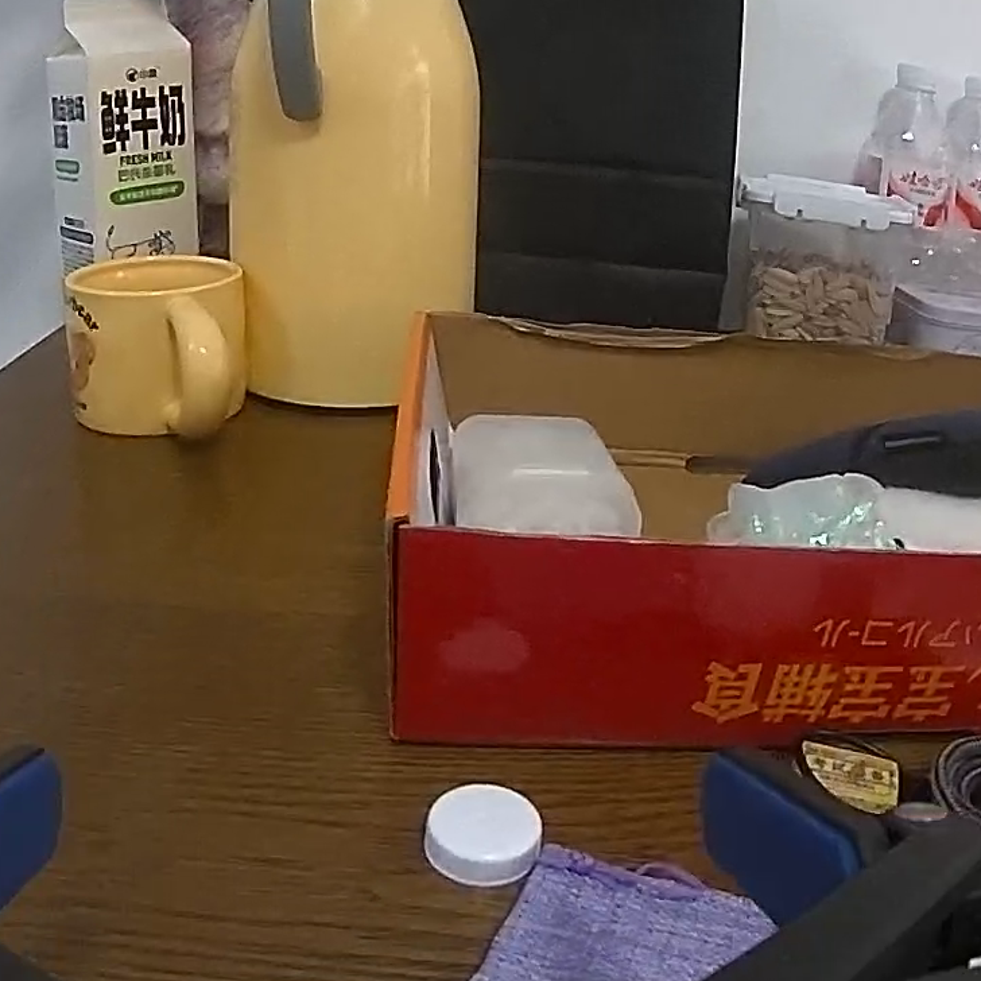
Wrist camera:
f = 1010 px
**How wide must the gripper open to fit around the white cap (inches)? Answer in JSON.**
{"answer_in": 1.2}

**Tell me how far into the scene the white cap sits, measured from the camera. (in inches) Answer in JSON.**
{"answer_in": 9.5}

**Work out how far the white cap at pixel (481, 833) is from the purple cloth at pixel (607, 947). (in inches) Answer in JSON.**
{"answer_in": 1.8}

